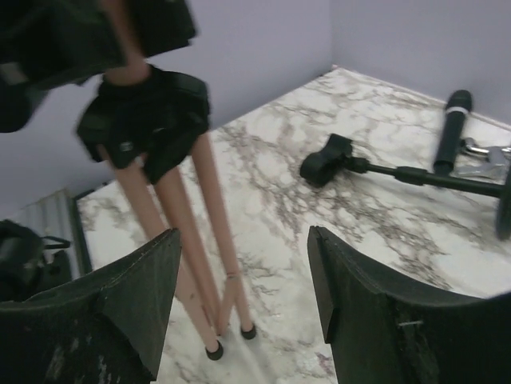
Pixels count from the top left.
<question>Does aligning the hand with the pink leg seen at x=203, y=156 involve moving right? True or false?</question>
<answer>False.</answer>
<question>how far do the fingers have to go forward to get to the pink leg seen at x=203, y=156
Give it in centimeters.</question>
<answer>6.6 cm.</answer>
